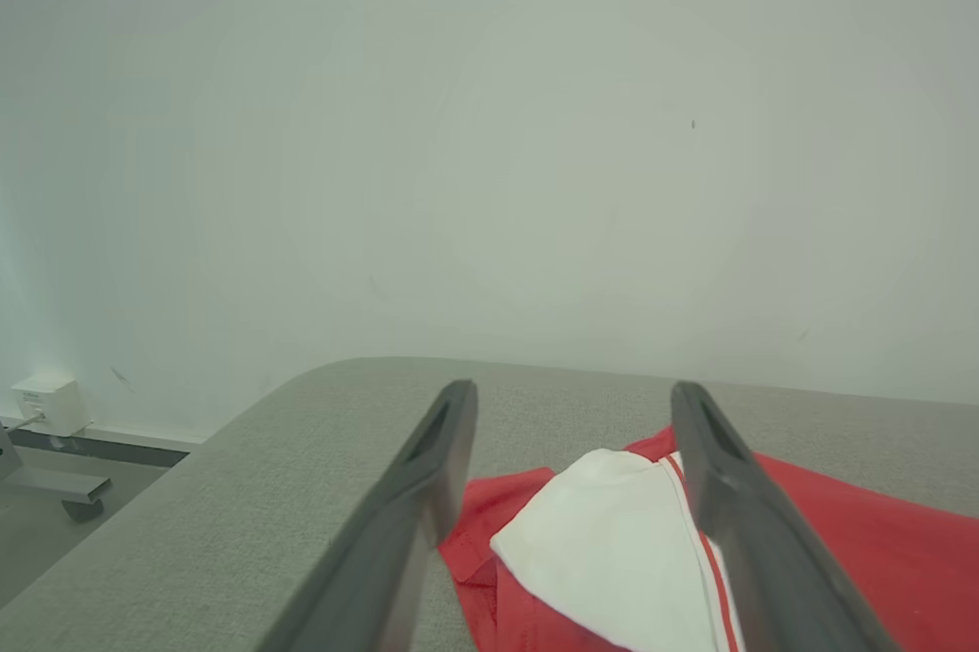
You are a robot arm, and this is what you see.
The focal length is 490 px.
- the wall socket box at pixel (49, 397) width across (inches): 4
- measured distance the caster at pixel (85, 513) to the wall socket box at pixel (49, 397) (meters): 0.21
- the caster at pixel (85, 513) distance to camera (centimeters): 70
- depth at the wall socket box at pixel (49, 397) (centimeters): 76
